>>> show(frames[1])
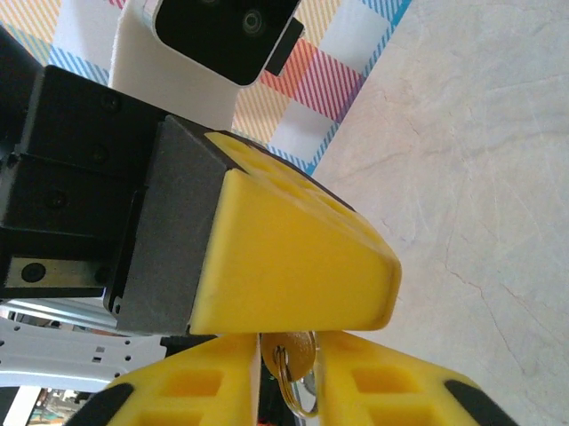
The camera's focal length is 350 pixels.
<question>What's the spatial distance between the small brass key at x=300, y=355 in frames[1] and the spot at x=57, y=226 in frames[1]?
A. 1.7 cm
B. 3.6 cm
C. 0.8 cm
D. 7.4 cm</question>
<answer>D. 7.4 cm</answer>
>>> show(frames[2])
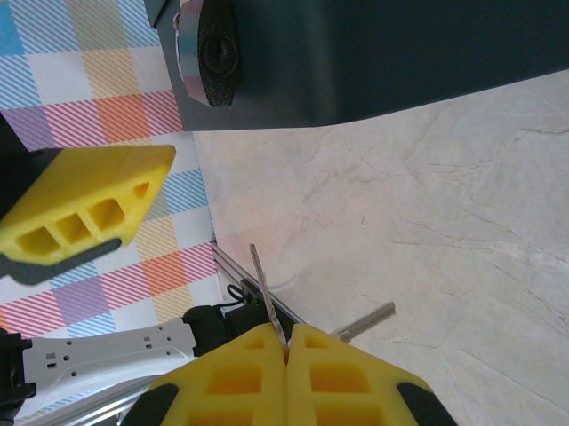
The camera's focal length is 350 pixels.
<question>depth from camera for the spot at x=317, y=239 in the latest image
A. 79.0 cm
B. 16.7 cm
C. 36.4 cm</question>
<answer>C. 36.4 cm</answer>
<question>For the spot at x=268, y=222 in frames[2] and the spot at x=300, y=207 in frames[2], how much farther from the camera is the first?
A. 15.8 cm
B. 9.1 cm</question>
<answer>B. 9.1 cm</answer>
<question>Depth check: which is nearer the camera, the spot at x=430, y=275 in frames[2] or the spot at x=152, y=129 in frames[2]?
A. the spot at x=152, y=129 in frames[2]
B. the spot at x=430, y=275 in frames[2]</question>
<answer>B. the spot at x=430, y=275 in frames[2]</answer>
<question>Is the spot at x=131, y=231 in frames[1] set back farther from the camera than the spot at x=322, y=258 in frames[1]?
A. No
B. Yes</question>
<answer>B. Yes</answer>
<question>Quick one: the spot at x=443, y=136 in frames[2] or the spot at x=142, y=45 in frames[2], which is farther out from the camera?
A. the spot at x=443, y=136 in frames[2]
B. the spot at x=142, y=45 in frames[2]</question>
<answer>B. the spot at x=142, y=45 in frames[2]</answer>
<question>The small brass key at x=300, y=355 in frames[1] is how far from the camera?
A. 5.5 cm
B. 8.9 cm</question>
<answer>B. 8.9 cm</answer>
